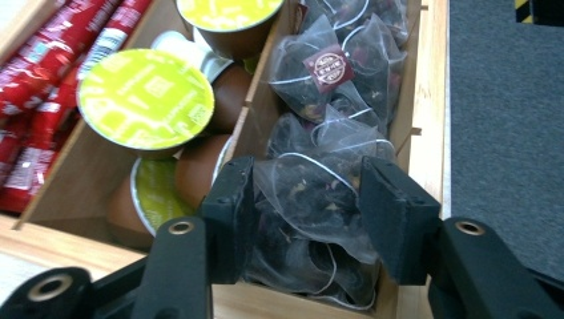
### Verify: the tea bag at (309, 200) has smaller depth from the camera than the spot at (414, 217).
no

### How far back from the lens is the spot at (28, 83)?
13.9 cm

### Would the spot at (113, 176) be farther from the viewpoint than the spot at (132, 79)?
yes

### Depth ordering question: the spot at (516, 162) in front of the spot at (99, 92) relative to the camera?
no

### Does the spot at (47, 162) lie beyond 10 cm of the camera?
yes

### How far apart, point to point, are the tea bag at (309, 200) and the spot at (132, 79)?
9.1 cm

### If you stretched a string from the spot at (414, 217) straight to the spot at (113, 176), how long would it be?
14.3 cm

